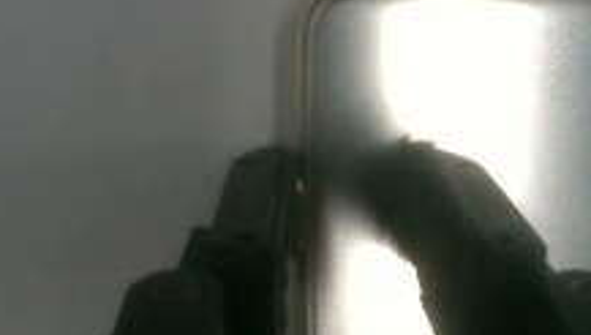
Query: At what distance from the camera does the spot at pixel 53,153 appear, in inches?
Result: 4.1 inches
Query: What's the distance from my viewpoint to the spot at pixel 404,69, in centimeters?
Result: 10.4 centimeters
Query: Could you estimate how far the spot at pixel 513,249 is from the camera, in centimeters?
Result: 6.8 centimeters
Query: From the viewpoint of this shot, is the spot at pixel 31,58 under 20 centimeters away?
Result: Yes
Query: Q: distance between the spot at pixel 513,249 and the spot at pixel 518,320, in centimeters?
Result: 0.8 centimeters
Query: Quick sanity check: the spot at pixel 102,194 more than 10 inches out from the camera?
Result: No
